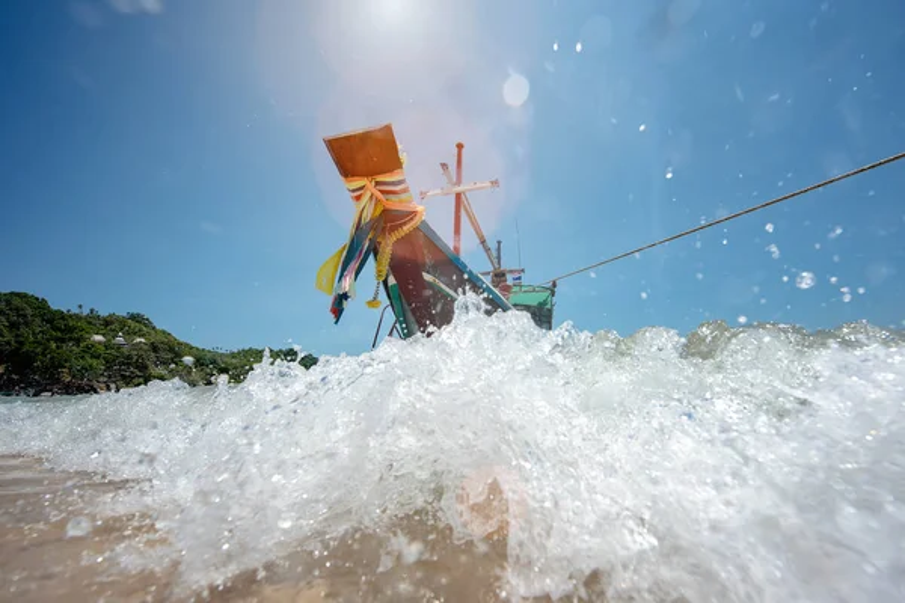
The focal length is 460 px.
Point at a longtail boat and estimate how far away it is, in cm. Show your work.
Position in the image: (414, 244)
Endpoints: (326, 145), (549, 326)
Size in pixels = sqrt((549 - 326)^2 + (326 - 145)^2) = 287 px
Actual size ≈ 248.5 cm
Depth = focal length * actual size / size in pixels = 460 * 248.5 / 287 = 398.3 cm
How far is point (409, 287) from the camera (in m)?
4.348
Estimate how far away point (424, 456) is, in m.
1.398
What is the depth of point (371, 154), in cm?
363.9
